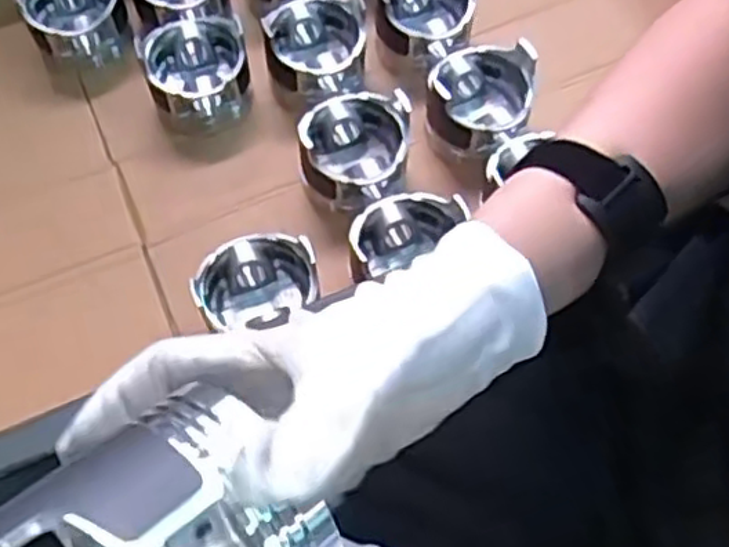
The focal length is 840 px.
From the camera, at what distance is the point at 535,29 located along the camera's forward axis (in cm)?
79.5

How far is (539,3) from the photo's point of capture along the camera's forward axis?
2.643ft

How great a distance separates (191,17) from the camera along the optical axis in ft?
2.401

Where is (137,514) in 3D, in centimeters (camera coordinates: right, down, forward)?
(-6.2, 6.6, 23.2)

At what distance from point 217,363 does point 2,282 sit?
0.442 m

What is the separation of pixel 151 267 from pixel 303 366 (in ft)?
1.414

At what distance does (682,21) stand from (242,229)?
1.333 ft

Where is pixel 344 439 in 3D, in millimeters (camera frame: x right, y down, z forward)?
(-6, 48, 245)

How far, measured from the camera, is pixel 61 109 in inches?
29.31

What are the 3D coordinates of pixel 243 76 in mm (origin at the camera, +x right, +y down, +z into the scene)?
(-103, -168, 711)

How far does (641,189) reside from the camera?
341 mm

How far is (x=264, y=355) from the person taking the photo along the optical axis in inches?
11.28

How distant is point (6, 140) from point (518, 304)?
0.572 metres

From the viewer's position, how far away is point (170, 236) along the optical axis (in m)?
0.686

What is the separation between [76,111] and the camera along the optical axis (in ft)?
2.437

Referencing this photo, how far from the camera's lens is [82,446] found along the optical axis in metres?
0.284
